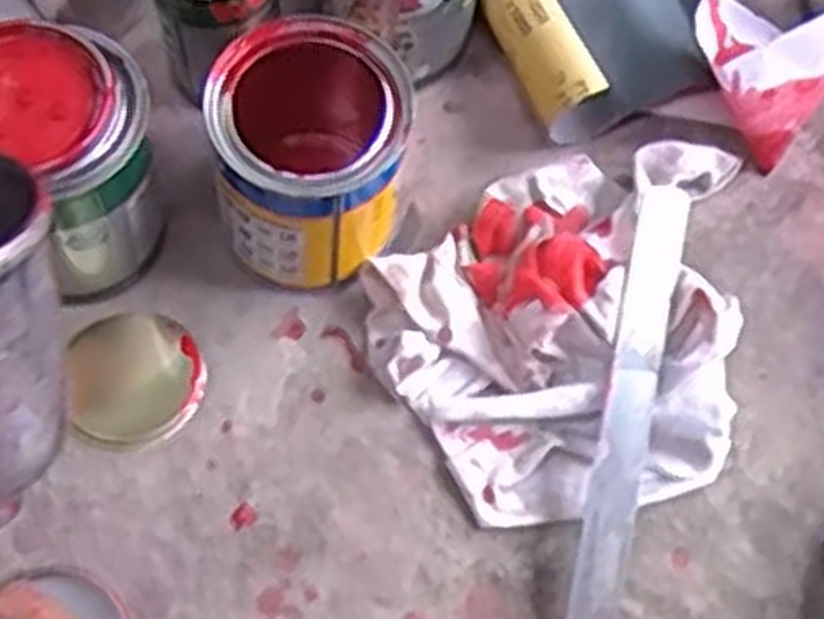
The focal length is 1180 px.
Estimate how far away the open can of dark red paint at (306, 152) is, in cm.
66.1
